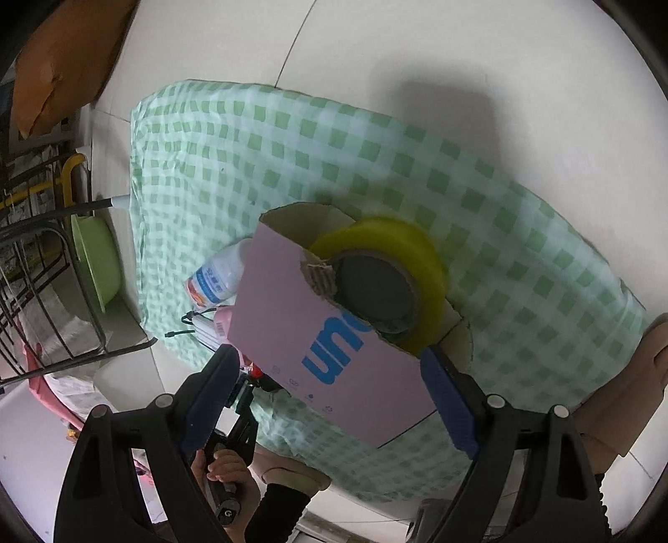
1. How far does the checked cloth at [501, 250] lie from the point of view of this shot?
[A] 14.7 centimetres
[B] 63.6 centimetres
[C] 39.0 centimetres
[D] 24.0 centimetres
[A] 14.7 centimetres
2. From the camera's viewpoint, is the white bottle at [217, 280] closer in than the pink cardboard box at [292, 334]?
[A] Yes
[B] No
[B] No
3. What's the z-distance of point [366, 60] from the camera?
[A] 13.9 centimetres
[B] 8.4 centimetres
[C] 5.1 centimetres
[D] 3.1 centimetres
[A] 13.9 centimetres
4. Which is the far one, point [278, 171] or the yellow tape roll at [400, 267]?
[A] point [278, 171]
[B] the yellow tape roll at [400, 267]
[A] point [278, 171]
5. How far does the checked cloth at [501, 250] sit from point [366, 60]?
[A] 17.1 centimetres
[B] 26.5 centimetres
[A] 17.1 centimetres
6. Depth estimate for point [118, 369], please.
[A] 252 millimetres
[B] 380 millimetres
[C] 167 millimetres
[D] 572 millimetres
[D] 572 millimetres
